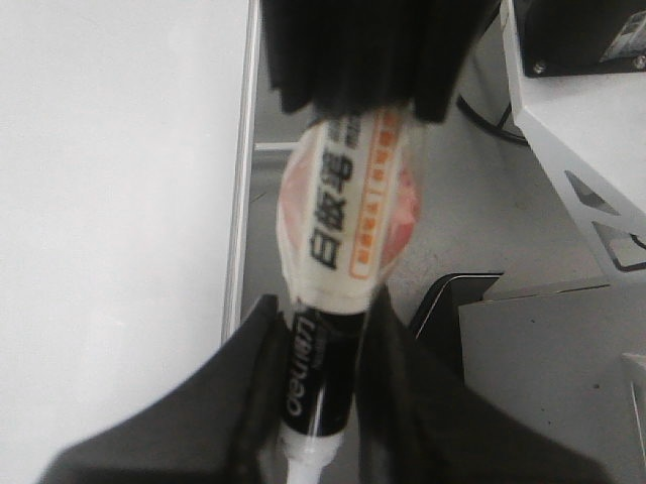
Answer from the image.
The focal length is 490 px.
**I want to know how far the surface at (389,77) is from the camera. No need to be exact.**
Around 0.08 m.

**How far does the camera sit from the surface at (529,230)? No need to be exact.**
Somewhere near 1.15 m.

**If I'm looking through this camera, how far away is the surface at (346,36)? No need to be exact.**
0.08 m.

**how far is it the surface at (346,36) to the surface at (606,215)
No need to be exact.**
About 0.41 m, straight-line.

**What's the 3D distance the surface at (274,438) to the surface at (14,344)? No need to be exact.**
approx 0.25 m

